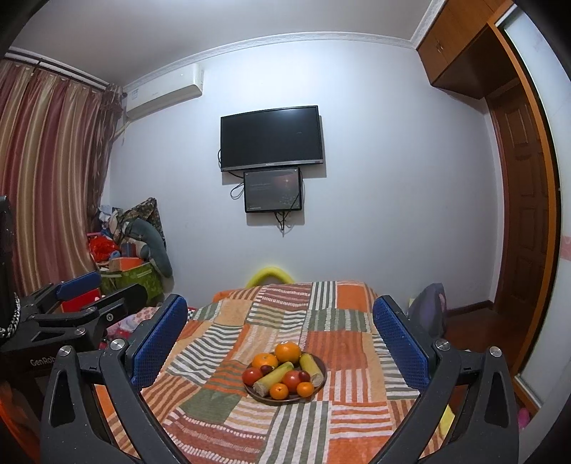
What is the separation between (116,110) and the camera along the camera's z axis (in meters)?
1.54

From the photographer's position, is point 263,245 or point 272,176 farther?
point 263,245

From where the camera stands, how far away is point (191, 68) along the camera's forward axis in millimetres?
1362

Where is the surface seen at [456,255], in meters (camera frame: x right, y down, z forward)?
(1.449, 0.150, 1.375)

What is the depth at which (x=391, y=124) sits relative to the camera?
1.34 m

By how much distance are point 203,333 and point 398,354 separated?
69.3 centimetres

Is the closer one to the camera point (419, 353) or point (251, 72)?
point (419, 353)

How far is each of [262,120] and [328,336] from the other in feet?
4.64

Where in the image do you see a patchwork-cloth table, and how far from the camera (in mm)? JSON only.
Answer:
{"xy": [350, 361], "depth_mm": 465}

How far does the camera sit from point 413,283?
1.46 metres

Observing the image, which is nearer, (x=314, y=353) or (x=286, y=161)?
(x=314, y=353)

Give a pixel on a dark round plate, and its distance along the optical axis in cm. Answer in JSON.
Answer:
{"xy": [286, 401], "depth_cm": 34.9}

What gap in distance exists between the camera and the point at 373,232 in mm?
1471

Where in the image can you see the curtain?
[46, 178]

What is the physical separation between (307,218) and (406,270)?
86.2 cm

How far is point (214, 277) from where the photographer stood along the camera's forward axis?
5.564 feet

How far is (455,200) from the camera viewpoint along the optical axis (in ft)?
4.34

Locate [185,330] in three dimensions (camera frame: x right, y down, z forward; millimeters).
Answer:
(-317, 315, 647)

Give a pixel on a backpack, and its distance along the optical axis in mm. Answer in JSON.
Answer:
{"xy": [428, 307], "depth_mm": 1211}

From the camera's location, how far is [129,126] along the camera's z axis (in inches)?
65.67

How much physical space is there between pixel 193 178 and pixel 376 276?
5.215 ft
